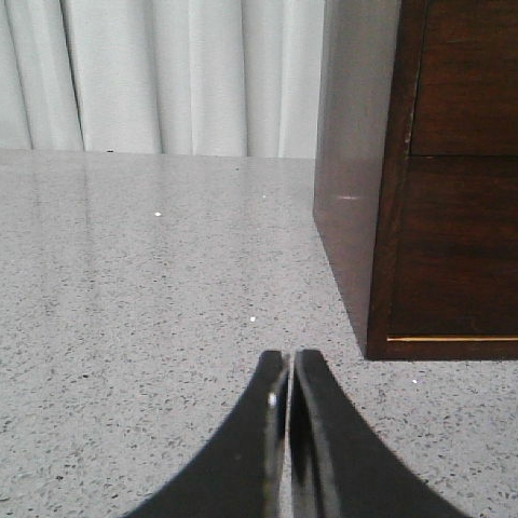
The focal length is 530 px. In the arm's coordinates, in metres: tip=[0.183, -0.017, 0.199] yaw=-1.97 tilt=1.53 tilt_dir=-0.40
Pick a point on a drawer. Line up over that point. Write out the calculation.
Drawer: pixel (486, 86)
Where the gripper would land: below the picture
Error right in the picture ≈ 0.090 m
Error up in the picture ≈ 0.162 m
Picture right, in the arm's axes = (cos(yaw), sin(yaw)) = (cos(-1.97), sin(-1.97)) = (-0.389, -0.921)
Picture up, in the arm's axes = (-sin(yaw), cos(yaw)) = (0.921, -0.389)
Move = error right × picture right + error up × picture up = 0.090 × (-0.389, -0.921) + 0.162 × (0.921, -0.389) = (0.114, -0.146) m
New position = tip + move = (0.183, -0.017) + (0.114, -0.146) = (0.297, -0.163) m
Distance to move = √(0.114² + (-0.146)²) = 0.185 m
Lined up already (within 0.02 m)? 0.185 ≥ 0.02, so no
